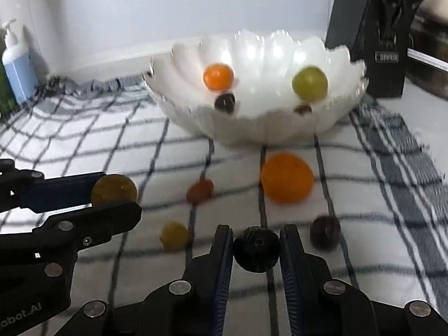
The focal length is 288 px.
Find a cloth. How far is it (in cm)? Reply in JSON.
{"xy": [391, 208], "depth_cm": 24.1}
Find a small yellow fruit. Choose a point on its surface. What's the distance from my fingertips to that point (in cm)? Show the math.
Where the fingertips would meet: at (258, 234), depth ≈ 12.9 cm
Small yellow fruit: at (174, 234), depth ≈ 20.8 cm
Forward = object depth - fingertip depth = 20.8 - 12.9 = 7.9 cm
Right of the fingertips ≈ -6.4 cm
Down from the fingertips ≈ 2.4 cm
Total distance = √(forward² + right² + down²) = √(7.9² + (-6.4)² + 2.4²) = 10.4 cm
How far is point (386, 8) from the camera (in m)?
0.31
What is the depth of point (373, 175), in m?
0.28
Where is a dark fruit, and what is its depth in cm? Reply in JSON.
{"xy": [257, 248], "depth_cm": 11.6}
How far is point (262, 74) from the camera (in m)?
0.45
